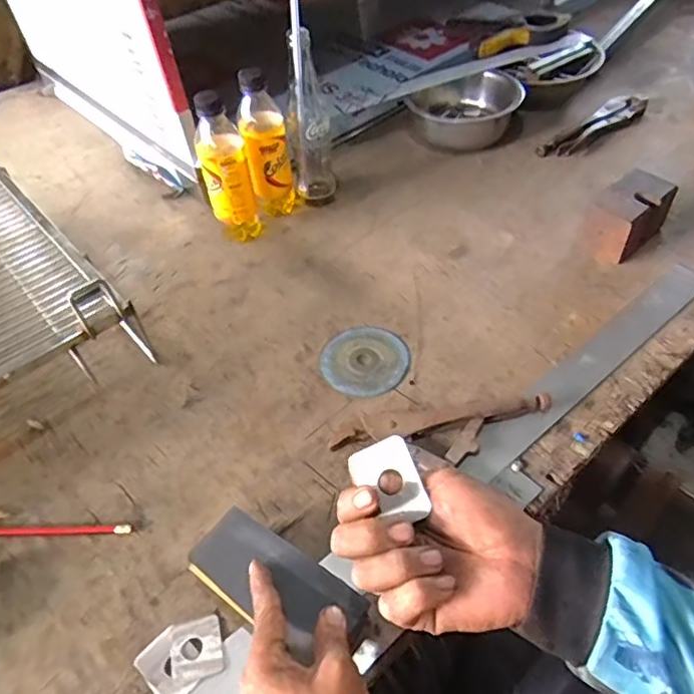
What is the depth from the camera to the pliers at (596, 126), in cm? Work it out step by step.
Opposite edges: (536, 155), (645, 98)
Real size across the view: about 19.5 cm
Size in pixels = sqrt((645 - 536)^2 + (155 - 98)^2) = 123 px
Focal length: about 580 px
Distance from the camera = focal length * real size / size in pixels = 580 * 19.5 / 123 = 92.0 cm
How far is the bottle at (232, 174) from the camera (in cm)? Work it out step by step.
Opposite edges: (206, 89), (240, 241)
Real size across the view: about 19.3 cm
Size in pixels = sqrt((240 - 206)^2 + (241 - 89)^2) = 156 px
Distance from the camera = focal length * real size / size in pixels = 580 * 19.3 / 156 = 71.8 cm
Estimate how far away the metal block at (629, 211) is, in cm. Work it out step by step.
Opposite edges: (593, 258), (675, 184)
Real size across the view: about 13.7 cm
Size in pixels = sqrt((675 - 593)^2 + (258 - 184)^2) = 110 px
Distance from the camera = focal length * real size / size in pixels = 580 * 13.7 / 110 = 72.2 cm
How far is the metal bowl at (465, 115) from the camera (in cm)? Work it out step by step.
Opposite edges: (415, 127), (526, 93)
Real size across the view: about 18.4 cm
Size in pixels = sqrt((526 - 415)^2 + (127 - 93)^2) = 116 px
Distance from the camera = focal length * real size / size in pixels = 580 * 18.4 / 116 = 92.0 cm
